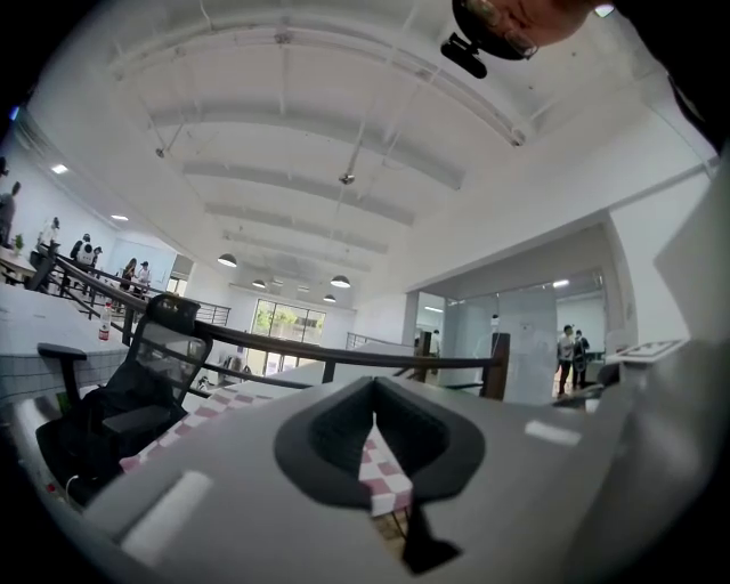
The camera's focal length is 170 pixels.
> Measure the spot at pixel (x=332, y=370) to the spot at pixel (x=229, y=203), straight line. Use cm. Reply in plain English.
Close to 488 centimetres.
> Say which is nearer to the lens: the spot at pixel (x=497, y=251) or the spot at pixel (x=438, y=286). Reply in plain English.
The spot at pixel (x=497, y=251), it seems.
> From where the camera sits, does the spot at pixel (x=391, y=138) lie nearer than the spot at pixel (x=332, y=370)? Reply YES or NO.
NO
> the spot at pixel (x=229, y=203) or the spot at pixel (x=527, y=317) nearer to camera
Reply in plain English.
It looks like the spot at pixel (x=527, y=317) is nearer.
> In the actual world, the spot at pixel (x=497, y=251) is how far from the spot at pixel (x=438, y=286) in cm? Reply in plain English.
About 206 centimetres, straight-line.
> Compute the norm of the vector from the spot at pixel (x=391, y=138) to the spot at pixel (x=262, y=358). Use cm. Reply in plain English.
Roughly 666 centimetres in a straight line.
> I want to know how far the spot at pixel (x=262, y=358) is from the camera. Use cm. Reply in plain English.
It's roughly 513 centimetres from the lens.
